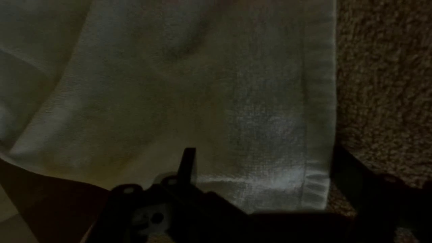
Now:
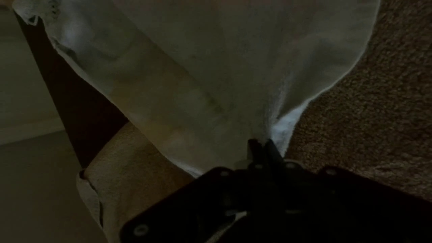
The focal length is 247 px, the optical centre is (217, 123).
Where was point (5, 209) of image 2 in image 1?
out of view
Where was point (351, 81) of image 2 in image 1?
[386, 153]
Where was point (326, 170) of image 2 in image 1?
on the gripper
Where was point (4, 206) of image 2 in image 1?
out of view
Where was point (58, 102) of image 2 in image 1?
[14, 197]
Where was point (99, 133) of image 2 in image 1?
[67, 229]
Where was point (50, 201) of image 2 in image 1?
out of view
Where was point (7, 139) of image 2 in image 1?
out of view
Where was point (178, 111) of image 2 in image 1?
hidden
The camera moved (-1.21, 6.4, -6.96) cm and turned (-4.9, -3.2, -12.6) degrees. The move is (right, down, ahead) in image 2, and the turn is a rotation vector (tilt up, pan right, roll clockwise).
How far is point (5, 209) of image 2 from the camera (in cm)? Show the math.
Same point in image 1: out of view, so can't triangulate
Estimated depth: about 134.7 cm
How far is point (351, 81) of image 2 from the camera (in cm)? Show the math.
Same point in image 1: (386, 153)
Lens distortion: small
Without the rotation = (386, 153) rotated by (4.9, 3.2, 12.6) degrees = (396, 171)
Shift in y = 171 - 81 = 90 px
Pixels from centre = 171 - 123 = 48 px
Depth = (focal length * move down - pixels from centre * move ahead) / shift = (247 * 6.4 - 48 * (-6.96)) / 90 = (1580.8 - (-334.08)) / 90 = 1914.88 / 90 = 21.3 cm
